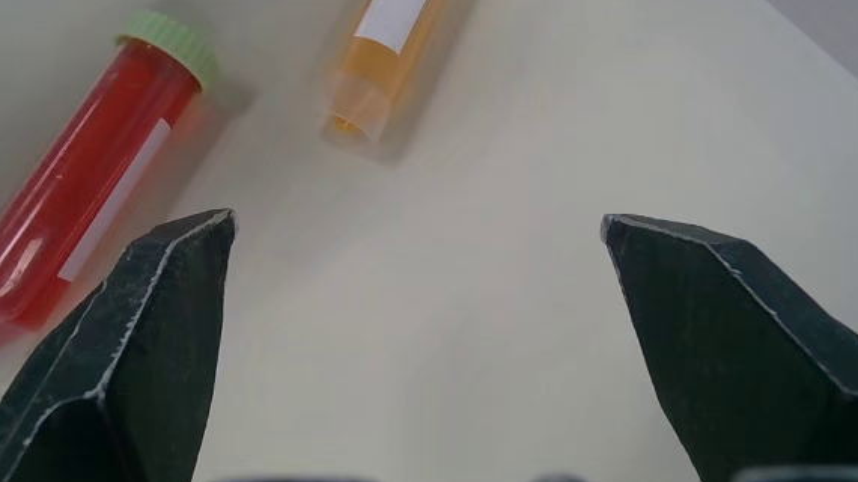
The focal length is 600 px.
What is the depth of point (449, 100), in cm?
24.3
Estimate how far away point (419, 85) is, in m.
0.243
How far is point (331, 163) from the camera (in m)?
0.225
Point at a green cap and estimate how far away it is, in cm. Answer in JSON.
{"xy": [151, 26], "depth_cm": 20.1}
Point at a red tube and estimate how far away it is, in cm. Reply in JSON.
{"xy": [3, 292], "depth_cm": 17.1}
